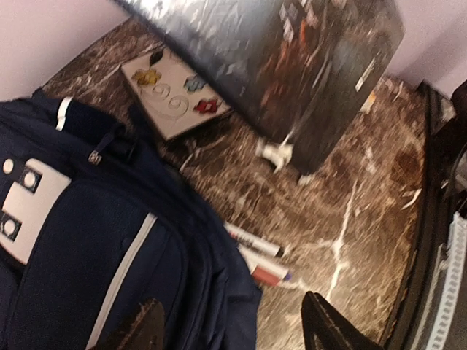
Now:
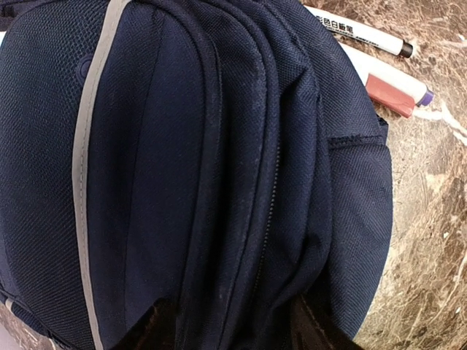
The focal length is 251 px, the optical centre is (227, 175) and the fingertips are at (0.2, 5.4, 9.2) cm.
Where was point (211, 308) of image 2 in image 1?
out of view
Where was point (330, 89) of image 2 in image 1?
[233, 275]
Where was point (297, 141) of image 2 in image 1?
[215, 297]
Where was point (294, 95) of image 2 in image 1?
[216, 279]
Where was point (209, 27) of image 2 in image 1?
[187, 242]
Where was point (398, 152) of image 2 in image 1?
[268, 303]
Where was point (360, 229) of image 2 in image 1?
[239, 334]
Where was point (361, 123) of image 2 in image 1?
[244, 290]
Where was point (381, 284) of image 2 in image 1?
out of view
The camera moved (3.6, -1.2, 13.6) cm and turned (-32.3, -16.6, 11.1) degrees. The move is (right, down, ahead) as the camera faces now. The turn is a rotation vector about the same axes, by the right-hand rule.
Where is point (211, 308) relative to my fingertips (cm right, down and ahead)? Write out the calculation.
Match in image 1: out of view, so can't triangulate
Depth ≈ 8.7 cm
Right of the camera ≈ -0.6 cm
Down from the camera ≈ 5.1 cm
Offset = (right, down, depth) − fingertips = (-0.6, 5.1, 8.7) − (0.2, 5.4, 9.2) = (-0.8, -0.3, -0.5) cm
Between the fingers? yes
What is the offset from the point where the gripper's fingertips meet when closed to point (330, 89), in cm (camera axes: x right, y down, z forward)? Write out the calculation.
Match in image 1: (233, 275)
Lens distortion: too large to triangulate
Depth ≈ 8.9 cm
Right of the camera ≈ 4.1 cm
Down from the camera ≈ -3.4 cm
Offset = (right, down, depth) − fingertips = (4.1, -3.4, 8.9) − (0.2, 5.4, 9.2) = (3.9, -8.8, -0.3) cm
Between the fingers? no
